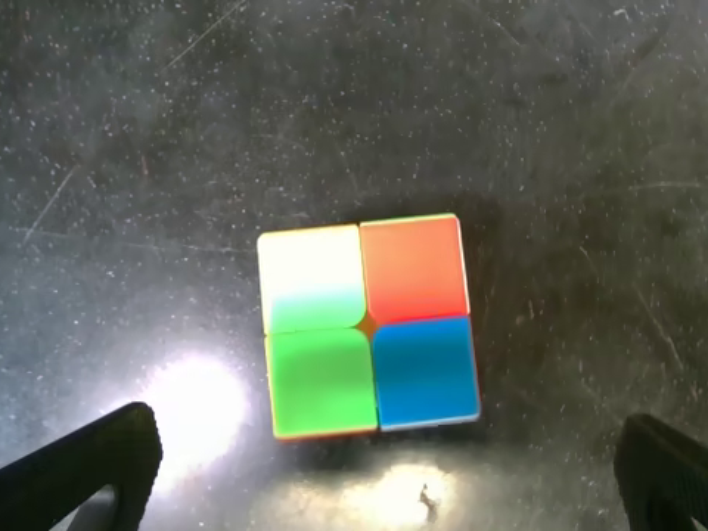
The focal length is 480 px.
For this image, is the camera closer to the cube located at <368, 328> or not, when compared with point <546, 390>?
Yep.
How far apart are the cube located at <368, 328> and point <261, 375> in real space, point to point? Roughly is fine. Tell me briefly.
The distance from the cube located at <368, 328> to point <261, 375> is 0.06 meters.
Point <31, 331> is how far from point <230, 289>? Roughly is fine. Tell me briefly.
A string stretched from point <230, 289> to point <31, 331> would measure 0.07 meters.
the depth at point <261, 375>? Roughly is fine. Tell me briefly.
The camera is separated from point <261, 375> by 0.17 meters.
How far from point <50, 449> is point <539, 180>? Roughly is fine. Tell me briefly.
From point <539, 180> to point <50, 449> it is 0.15 meters.
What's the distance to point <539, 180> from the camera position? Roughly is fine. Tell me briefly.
The distance between the lens and point <539, 180> is 0.16 meters.
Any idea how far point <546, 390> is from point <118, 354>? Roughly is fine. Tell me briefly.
The vector from point <546, 390> to point <118, 354> has a length of 0.15 meters.
